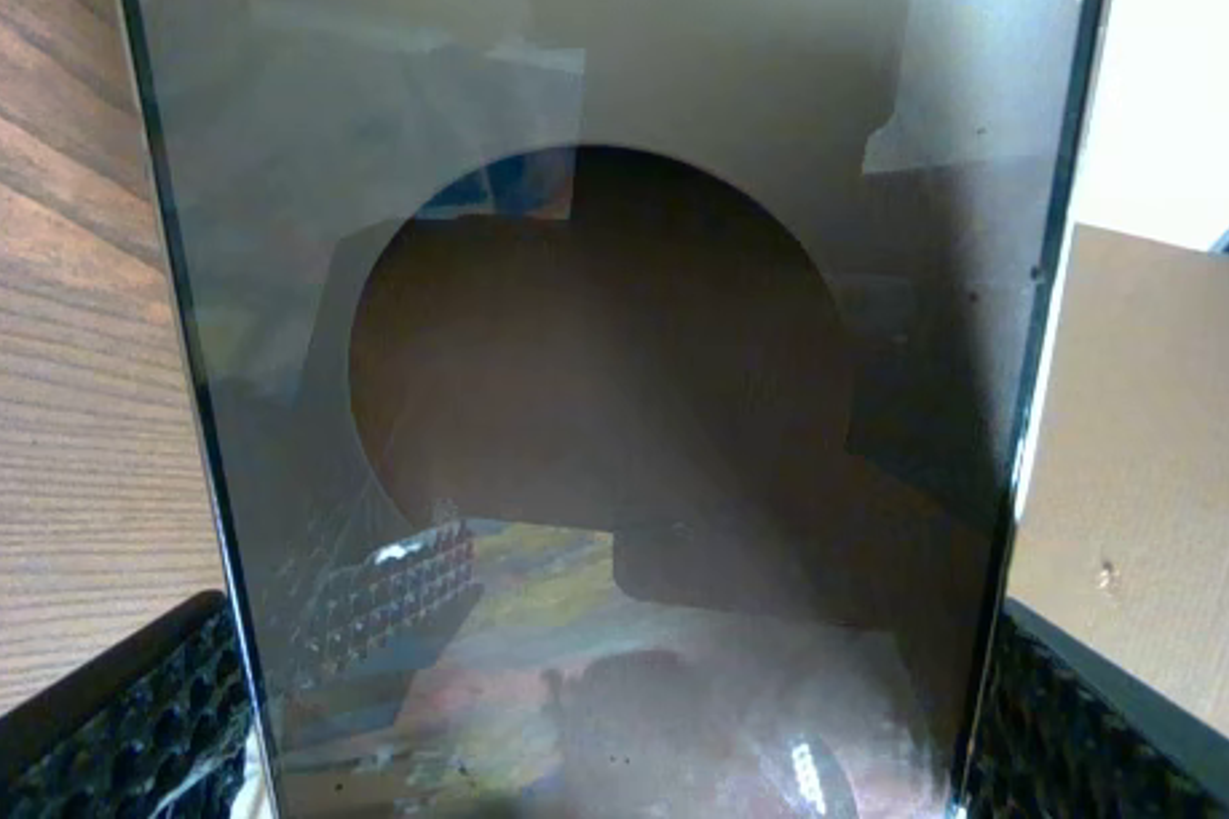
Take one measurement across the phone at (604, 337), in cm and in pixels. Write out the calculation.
Real span ~ 7.7 cm
Endpoints: (183, 337), (1042, 337)
Apparent span = 1042 - 183 = 859 px
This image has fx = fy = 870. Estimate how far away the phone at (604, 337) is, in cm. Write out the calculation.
Distance = focal length * real span / apparent span = 870 * 7.7 / 859 = 7.8 cm
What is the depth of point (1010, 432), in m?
0.079
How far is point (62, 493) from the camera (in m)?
0.254
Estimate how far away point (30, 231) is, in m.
0.221
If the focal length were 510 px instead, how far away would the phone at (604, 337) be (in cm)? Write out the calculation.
Distance = focal length * real span / apparent span = 510 * 7.7 / 859 = 4.6 cm
